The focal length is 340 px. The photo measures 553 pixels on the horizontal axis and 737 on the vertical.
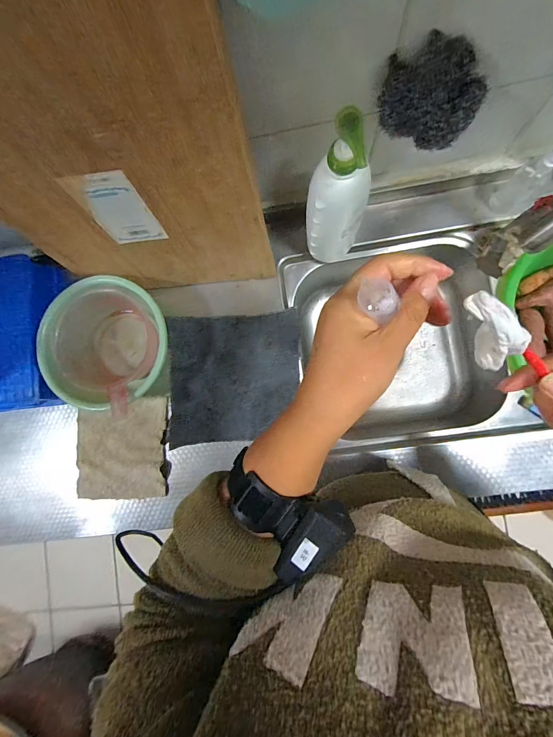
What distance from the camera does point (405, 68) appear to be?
36.6 cm

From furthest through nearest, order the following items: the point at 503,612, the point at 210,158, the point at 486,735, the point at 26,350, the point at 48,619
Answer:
the point at 48,619
the point at 26,350
the point at 210,158
the point at 503,612
the point at 486,735

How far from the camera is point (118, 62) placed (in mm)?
279

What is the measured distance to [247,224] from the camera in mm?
480

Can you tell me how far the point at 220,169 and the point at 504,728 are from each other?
49.1 cm

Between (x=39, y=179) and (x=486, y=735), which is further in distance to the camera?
(x=39, y=179)

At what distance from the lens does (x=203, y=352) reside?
0.642 m

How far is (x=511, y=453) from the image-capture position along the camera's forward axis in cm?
59.2

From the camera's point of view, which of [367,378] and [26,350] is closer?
[367,378]

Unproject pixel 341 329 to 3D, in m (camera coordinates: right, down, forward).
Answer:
(0.043, -0.026, 0.225)

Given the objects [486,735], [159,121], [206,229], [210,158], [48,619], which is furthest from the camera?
[48,619]

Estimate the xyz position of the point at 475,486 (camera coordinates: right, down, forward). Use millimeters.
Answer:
(346, 205, 599)

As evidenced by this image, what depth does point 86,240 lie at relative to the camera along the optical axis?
0.519 m

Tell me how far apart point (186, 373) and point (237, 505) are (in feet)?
1.360

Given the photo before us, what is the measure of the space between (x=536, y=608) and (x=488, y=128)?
0.626 m

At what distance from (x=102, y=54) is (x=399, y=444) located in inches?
25.82

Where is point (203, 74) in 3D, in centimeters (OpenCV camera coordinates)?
(-6.0, -24.3, 28.4)

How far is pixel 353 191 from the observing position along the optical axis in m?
0.432

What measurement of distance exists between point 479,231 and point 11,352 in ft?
2.796

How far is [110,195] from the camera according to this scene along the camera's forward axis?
0.418 m

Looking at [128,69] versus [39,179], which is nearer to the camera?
[128,69]

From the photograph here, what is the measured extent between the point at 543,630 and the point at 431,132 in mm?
478

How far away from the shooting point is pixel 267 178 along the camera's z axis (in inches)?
21.42
